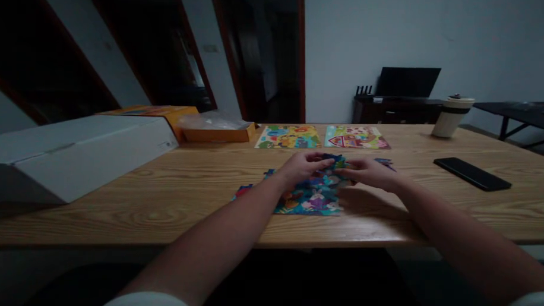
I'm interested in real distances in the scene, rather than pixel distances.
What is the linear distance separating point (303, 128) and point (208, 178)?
53.3 cm

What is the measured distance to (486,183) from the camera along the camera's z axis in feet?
1.160

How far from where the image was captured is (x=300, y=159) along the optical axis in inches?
14.49

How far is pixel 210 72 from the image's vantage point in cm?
263.2

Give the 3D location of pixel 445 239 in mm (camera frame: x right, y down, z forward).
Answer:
(257, 171, 219)

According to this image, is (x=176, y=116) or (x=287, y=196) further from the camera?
(x=176, y=116)

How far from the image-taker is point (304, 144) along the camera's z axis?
0.670 metres

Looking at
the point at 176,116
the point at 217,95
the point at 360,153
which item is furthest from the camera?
the point at 217,95

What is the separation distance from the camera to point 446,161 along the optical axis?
46.3 cm

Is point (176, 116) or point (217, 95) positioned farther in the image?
point (217, 95)

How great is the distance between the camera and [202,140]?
2.564 ft

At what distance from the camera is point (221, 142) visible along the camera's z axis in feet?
2.466

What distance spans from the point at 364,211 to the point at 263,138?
53.4cm

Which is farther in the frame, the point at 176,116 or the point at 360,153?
the point at 176,116

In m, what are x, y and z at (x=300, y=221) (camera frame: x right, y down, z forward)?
(0.052, 0.163, 0.322)

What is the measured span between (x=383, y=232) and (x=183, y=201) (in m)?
0.393

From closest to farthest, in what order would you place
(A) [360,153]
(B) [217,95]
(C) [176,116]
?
(A) [360,153], (C) [176,116], (B) [217,95]

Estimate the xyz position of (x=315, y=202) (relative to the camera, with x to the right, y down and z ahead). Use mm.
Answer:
(89, 134, 367)

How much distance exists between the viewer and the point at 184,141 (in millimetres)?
773

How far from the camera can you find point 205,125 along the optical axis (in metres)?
0.677

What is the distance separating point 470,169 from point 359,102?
238.3 cm

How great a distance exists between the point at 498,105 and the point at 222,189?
220.4 cm

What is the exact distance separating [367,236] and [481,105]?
6.196 ft
